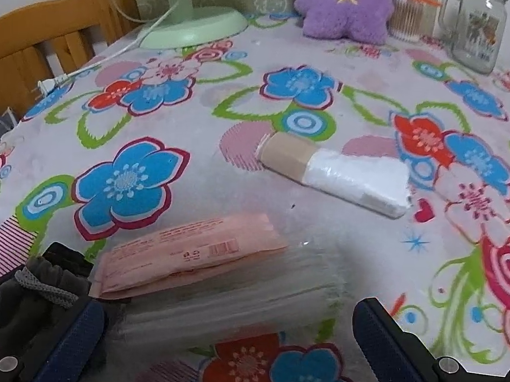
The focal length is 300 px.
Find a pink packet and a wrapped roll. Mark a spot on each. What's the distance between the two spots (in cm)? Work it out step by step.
Pink packet: at (191, 256), depth ≈ 13.3 cm
Wrapped roll: at (333, 175), depth ≈ 16.4 cm
Gap in the image plane ≈ 8.6 cm
Depth gap = 16.4 − 13.3 = 3.1 cm
Straight-line distance = √(gap in the image plane² + depth gap²) = √(8.6² + 3.1²) = 9.1 cm
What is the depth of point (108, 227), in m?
0.175
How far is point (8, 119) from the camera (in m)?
0.711
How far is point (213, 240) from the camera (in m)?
0.138
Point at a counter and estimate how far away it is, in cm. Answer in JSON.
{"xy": [328, 109], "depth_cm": 22.9}
